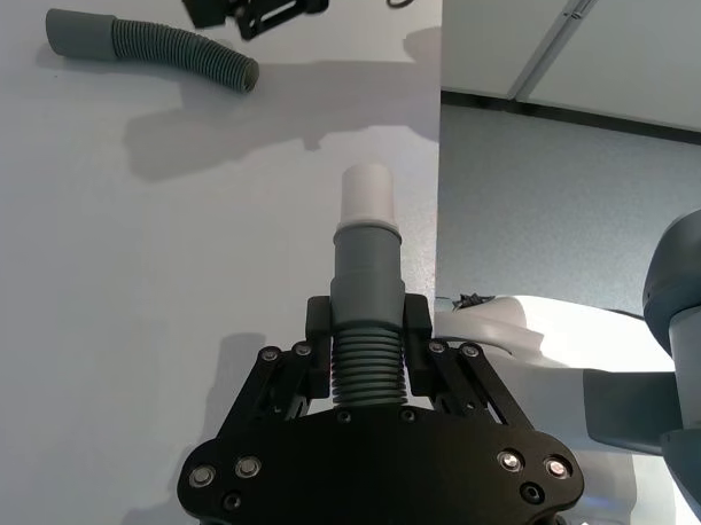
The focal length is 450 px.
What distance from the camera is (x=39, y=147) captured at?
284 mm

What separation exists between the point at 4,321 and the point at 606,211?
1.49m

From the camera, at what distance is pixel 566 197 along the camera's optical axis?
4.424ft

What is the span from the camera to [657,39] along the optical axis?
114.5cm

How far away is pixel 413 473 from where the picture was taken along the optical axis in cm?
9.6

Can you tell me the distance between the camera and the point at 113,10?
1.105ft

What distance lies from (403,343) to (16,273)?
0.23m

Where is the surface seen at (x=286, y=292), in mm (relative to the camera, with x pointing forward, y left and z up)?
(276, 39, -18)

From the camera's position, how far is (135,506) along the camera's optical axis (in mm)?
220

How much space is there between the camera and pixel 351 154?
12.52 inches

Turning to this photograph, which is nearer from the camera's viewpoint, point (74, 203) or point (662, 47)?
point (74, 203)

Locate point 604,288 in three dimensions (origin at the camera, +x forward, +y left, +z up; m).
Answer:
(1.264, -0.715, -0.073)

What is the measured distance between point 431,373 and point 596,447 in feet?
2.10

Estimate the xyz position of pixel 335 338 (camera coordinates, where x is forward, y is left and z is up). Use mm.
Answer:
(158, 5, -27)

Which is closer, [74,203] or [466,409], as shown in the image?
[466,409]

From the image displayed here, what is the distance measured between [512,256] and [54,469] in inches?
46.94

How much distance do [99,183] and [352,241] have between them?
19.8 centimetres

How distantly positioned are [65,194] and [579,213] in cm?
137.0

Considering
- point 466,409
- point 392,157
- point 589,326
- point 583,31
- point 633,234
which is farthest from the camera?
point 633,234

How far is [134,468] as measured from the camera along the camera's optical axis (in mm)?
226

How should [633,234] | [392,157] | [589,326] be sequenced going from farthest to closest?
[633,234], [589,326], [392,157]

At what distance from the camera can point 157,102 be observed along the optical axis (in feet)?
1.03

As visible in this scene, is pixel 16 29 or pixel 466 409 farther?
pixel 16 29
